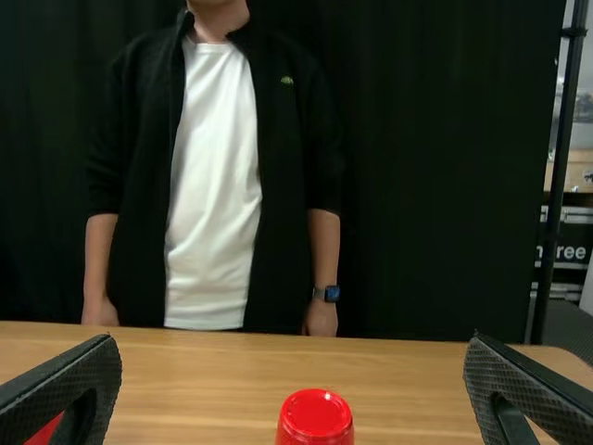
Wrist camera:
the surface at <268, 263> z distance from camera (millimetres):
714
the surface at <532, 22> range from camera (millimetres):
778
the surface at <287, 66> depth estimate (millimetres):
679
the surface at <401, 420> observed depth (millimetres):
463
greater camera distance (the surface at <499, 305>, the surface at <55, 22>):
surface at <499, 305>
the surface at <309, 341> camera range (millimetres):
661
